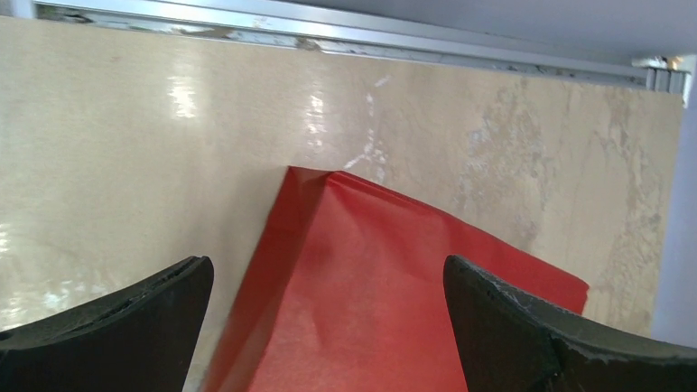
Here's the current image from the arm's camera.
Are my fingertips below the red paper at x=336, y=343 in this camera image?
No.

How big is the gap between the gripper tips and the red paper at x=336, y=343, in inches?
That's about 3 inches.

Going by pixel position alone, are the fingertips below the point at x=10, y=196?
Yes.

